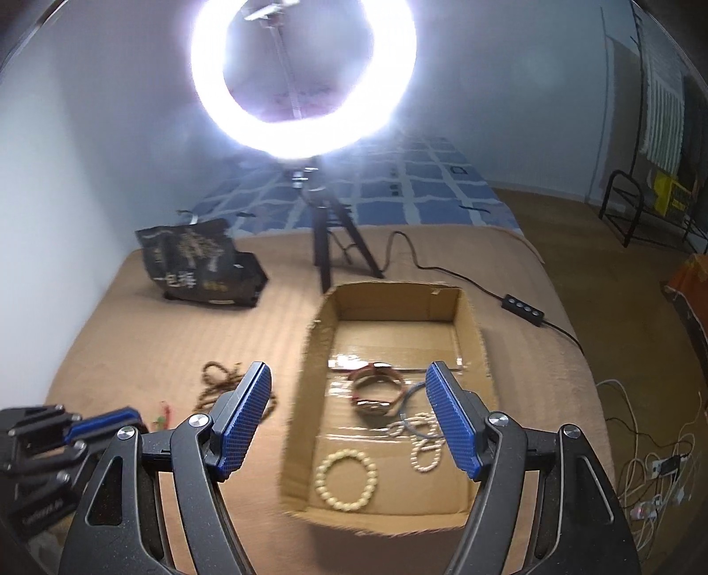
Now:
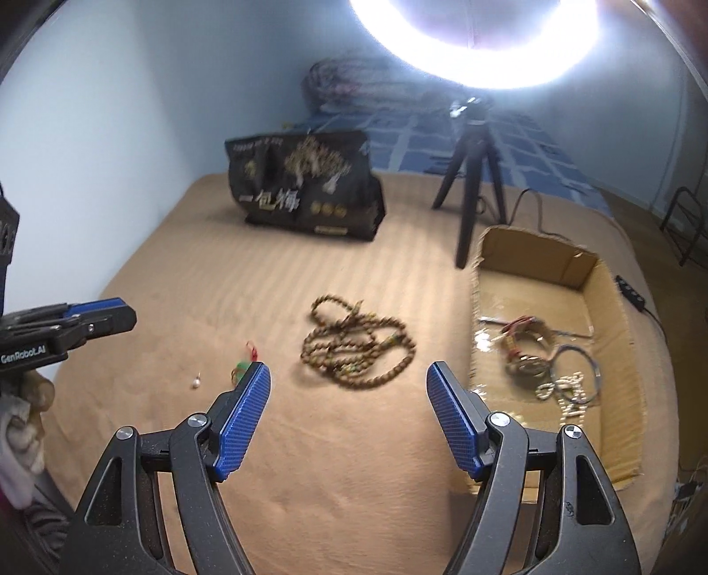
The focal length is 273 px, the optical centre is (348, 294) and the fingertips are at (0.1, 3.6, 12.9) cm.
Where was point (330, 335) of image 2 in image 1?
[217, 392]
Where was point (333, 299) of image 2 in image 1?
[215, 364]
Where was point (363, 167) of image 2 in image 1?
[231, 249]
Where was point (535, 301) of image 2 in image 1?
[393, 343]
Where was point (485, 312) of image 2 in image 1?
[339, 361]
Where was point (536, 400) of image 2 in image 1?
[387, 437]
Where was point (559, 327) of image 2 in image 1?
[419, 365]
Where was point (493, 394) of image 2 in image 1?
[344, 435]
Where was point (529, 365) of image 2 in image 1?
[369, 408]
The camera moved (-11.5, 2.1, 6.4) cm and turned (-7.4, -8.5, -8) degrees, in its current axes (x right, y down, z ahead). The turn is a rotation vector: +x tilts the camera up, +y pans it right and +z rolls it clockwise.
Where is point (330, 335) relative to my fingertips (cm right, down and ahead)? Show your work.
Same point in image 1: (217, 392)
Lens distortion: too large to triangulate
Depth by eye ≈ 27.6 cm
Right of the camera = (x - centre x) × depth / focal length = (330 - 348) × 27.6 / 273 = -1.8 cm
Down from the camera = (y - centre y) × depth / focal length = (335 - 294) × 27.6 / 273 = 4.1 cm
Offset = (right, down, depth) - fingertips = (-1.8, 4.1, 27.6) - (0.1, 3.6, 12.9) = (-1.9, 0.5, 14.7) cm
Between the fingers? no
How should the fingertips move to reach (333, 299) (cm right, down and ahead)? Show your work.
Same point in image 1: (215, 364)
Lens distortion: too large to triangulate
Depth by eye ≈ 27.6 cm
Right of the camera = (x - centre x) × depth / focal length = (333 - 348) × 27.6 / 273 = -1.5 cm
Down from the camera = (y - centre y) × depth / focal length = (299 - 294) × 27.6 / 273 = 0.5 cm
Offset = (right, down, depth) - fingertips = (-1.5, 0.5, 27.6) - (0.1, 3.6, 12.9) = (-1.6, -3.1, 14.7) cm
Between the fingers? no
